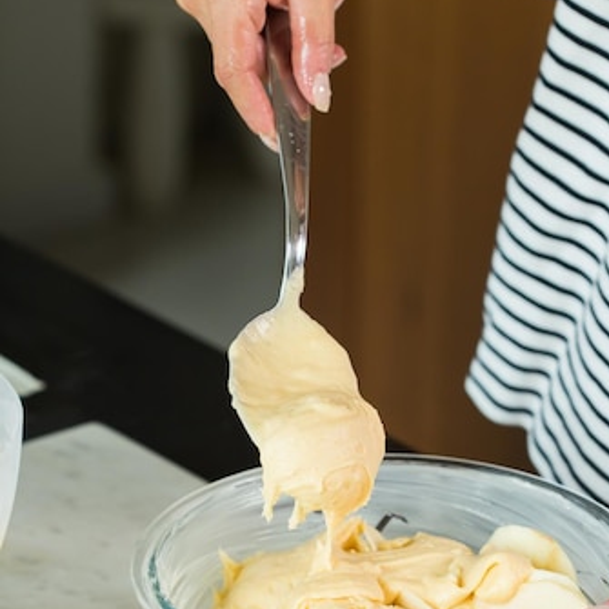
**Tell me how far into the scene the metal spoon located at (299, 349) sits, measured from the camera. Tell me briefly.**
That's 1.19 meters.

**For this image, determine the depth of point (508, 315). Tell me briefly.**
Its depth is about 1.53 meters.

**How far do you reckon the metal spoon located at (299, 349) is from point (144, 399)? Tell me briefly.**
Around 0.33 meters, point to point.

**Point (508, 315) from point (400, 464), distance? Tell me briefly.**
Close to 0.30 meters.

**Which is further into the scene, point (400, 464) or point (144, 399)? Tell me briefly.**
That's point (144, 399).

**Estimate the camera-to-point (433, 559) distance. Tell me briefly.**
Estimated at 1.16 meters.

